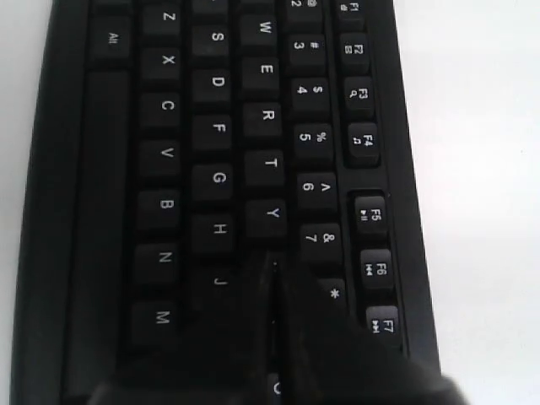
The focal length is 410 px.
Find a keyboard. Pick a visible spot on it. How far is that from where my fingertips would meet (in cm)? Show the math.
Where the fingertips would meet: pixel (275, 302), depth ≈ 12.0 cm
Keyboard: pixel (211, 131), depth ≈ 15.6 cm
Ahead = object depth − fingertip depth = 15.6 − 12.0 = 3.6 cm
Right of the fingertips ≈ -2.3 cm
Down from the fingertips ≈ -5.4 cm
Distance = √(ahead² + right² + down²) = √(3.6² + (-2.3)² + (-5.4)²) = 6.9 cm
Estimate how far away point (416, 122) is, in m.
0.185
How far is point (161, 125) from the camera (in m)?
0.155
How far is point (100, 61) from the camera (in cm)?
16.2
